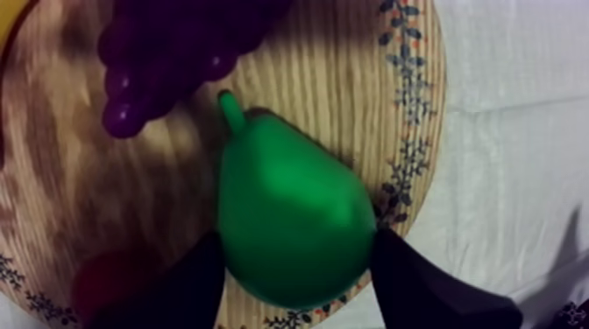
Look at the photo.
Q: Estimate the camera's range to the board seen at [413, 105].
A: Around 16.6 cm.
Q: Length of the straight line joining the small red fruit seen at [109, 279] and point [57, 193]?
A: It comes to 6.3 cm.
Q: In terms of distance to the camera, which is greater: the pear seen at [289, 201] or point [492, 229]?
A: That's point [492, 229].
Q: Is it the case that the small red fruit seen at [109, 279] is closer to the camera than the grapes seen at [175, 53]? Yes or no?
A: no
Q: Can you tell me which is farther away, point [226, 301] or point [113, 37]?
A: It's point [226, 301].
